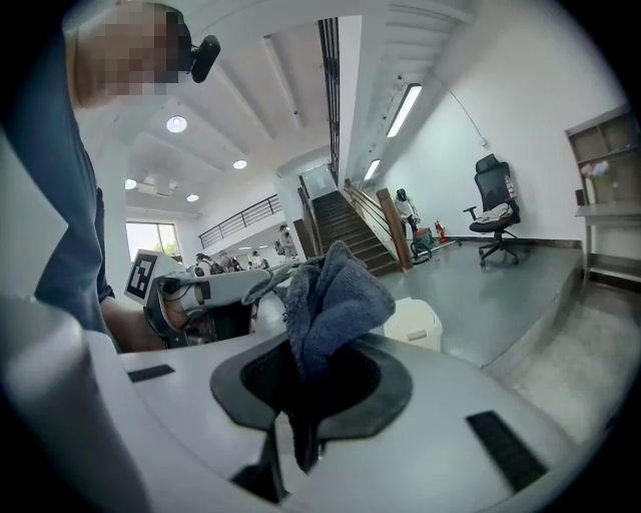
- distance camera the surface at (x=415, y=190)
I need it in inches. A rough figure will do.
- Approx. 120in
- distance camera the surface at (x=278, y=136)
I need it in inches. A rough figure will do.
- Approx. 219in
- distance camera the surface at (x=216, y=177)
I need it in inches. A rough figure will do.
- Approx. 234in
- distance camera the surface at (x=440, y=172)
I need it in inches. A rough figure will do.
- Approx. 81in
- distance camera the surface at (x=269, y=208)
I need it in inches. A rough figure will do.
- Approx. 264in
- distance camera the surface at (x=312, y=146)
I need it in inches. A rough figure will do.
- Approx. 238in
